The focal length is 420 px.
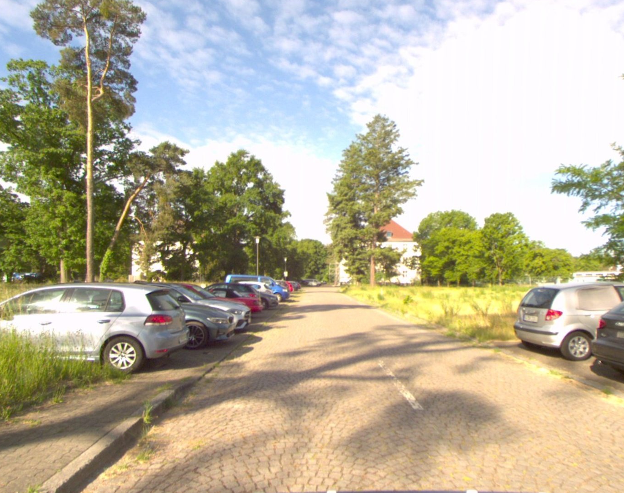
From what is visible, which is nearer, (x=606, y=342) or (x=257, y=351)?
(x=606, y=342)

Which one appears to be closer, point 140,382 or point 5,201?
point 140,382

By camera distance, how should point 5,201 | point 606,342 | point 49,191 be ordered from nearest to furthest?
1. point 606,342
2. point 49,191
3. point 5,201

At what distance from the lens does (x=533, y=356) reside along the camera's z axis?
8708 mm

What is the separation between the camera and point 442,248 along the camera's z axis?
239 ft

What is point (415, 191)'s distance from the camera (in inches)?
2634

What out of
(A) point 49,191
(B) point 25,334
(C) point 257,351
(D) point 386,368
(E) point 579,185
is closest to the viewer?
(B) point 25,334

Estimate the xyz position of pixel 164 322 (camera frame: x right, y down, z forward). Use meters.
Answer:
(-2.47, 1.30, 7.01)

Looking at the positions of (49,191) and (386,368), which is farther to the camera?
(49,191)

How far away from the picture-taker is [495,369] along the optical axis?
760cm

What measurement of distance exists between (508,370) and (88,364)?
24.1ft

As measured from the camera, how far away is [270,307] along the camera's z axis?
22075 millimetres

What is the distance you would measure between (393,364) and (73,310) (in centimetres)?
580

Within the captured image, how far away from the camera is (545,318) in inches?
307

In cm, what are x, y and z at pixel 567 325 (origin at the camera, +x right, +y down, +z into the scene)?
(479, 147, 744)

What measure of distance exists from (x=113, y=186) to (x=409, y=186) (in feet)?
144

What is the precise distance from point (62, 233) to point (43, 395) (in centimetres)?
5166

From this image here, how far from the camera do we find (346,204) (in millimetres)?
71683

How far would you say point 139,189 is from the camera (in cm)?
5375

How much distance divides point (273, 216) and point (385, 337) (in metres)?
70.6

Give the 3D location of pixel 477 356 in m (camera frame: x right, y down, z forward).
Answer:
(3.76, 2.49, 9.06)

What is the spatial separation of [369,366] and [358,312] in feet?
43.0

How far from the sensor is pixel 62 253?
51.2 meters
